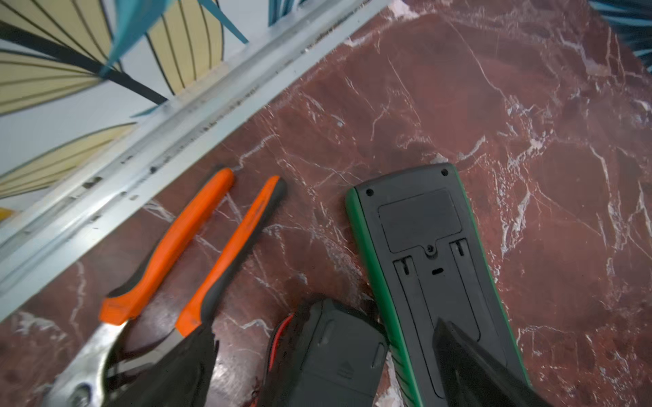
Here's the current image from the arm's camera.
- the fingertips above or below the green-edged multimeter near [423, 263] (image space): Below.
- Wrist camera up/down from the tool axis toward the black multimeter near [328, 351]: Down.
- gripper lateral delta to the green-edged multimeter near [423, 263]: Right 0.07m.
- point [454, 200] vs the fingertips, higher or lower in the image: Higher.
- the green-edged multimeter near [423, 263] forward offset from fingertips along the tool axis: 0.06m.
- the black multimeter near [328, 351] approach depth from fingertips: 0.02m.
